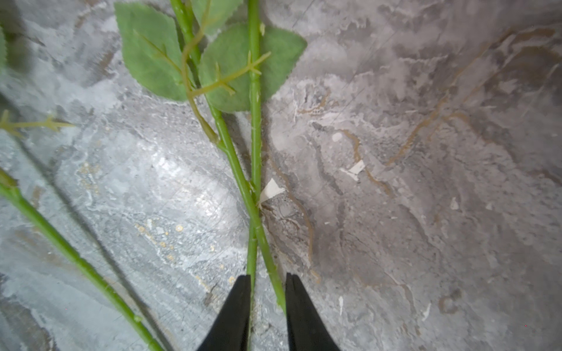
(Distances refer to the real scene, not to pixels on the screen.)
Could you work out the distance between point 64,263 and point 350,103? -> Roughly 19.5 centimetres.
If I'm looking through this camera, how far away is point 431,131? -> Roughly 10.4 centimetres.
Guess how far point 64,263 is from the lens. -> Roughly 12.5 centimetres.
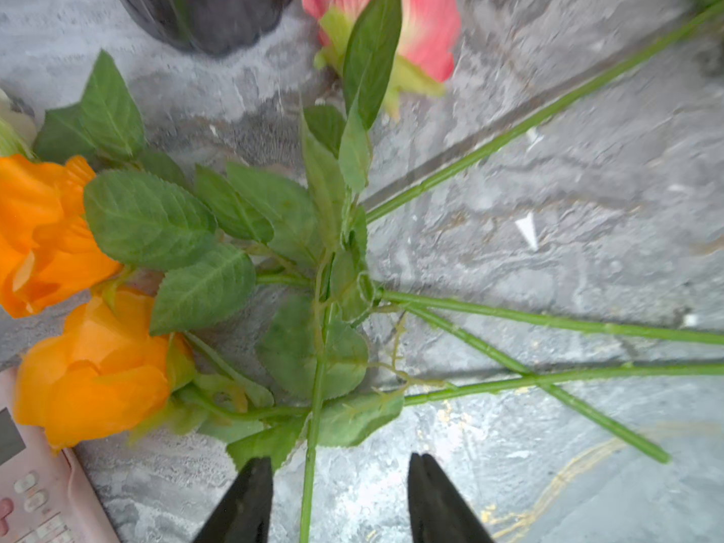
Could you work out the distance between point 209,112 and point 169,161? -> Roughly 5.2 centimetres.
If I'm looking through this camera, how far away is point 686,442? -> Roughly 18.6 centimetres.
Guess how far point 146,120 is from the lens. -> Roughly 19.0 centimetres.
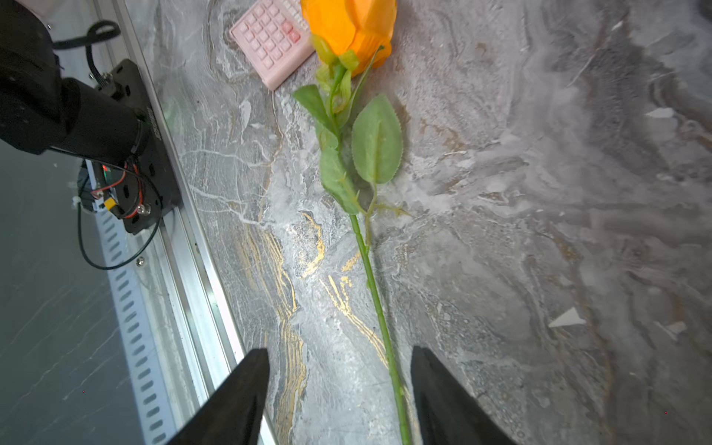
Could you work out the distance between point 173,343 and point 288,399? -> Roughly 12.5 centimetres.
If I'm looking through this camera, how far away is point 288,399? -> Roughly 19.9 centimetres.
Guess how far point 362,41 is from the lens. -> Roughly 17.3 centimetres.
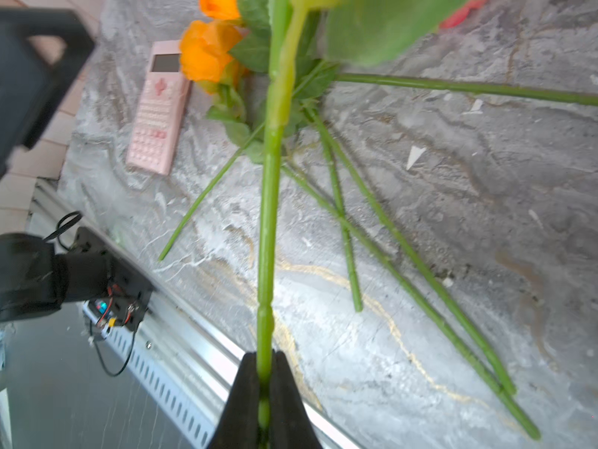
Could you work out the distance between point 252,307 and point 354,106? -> Roughly 21.3 centimetres.
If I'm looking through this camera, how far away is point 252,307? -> Roughly 26.7 centimetres.
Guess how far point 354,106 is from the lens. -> Roughly 24.0 centimetres.
